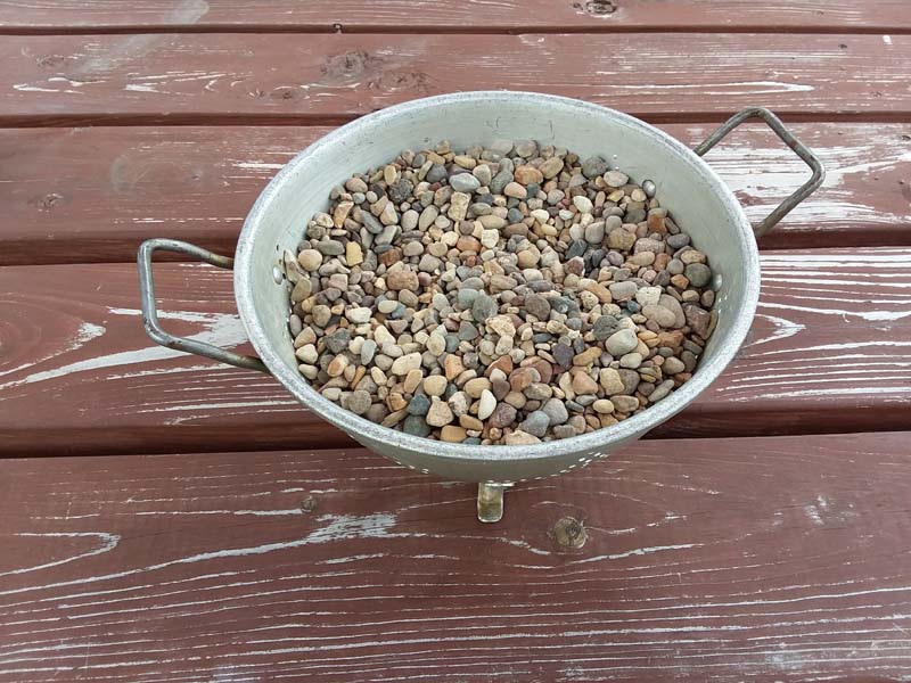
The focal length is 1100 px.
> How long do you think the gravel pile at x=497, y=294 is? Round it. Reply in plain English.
Approximately 22 cm.
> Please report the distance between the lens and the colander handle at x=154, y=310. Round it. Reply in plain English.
Maybe 47 cm.
